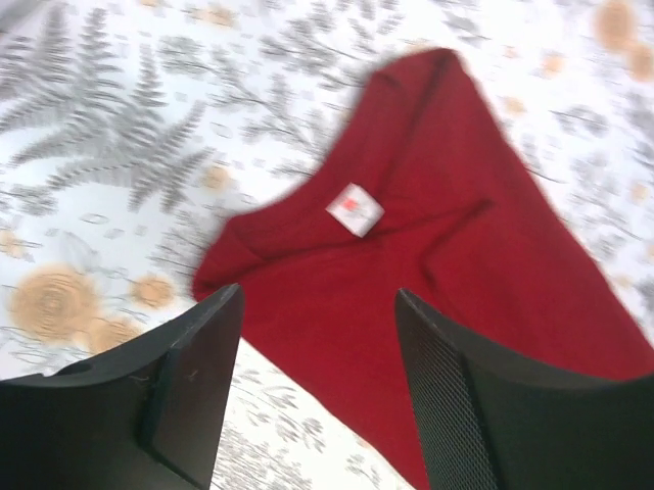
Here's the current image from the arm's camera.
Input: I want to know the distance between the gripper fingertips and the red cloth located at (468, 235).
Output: I'd put it at 187 mm.
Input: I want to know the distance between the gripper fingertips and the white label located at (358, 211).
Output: I'd put it at 137 mm.
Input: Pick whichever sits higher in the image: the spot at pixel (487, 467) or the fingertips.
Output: The fingertips are higher in the image.
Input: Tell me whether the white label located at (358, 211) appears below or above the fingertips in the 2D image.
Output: In the 2D image, the white label located at (358, 211) is above the fingertips.
